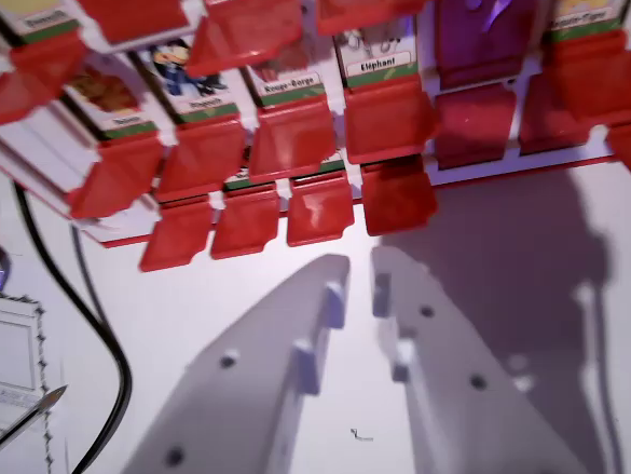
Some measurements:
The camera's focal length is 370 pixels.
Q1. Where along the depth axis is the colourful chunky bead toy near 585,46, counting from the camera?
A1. I can't find the colourful chunky bead toy in this picture.

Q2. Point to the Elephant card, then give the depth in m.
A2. 378,62, 0.120 m

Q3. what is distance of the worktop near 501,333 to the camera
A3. Approx. 0.176 m.

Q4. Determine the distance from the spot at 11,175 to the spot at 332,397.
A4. Approx. 0.175 m.

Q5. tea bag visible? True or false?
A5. False.

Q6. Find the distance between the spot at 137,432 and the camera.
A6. Approx. 0.222 m.

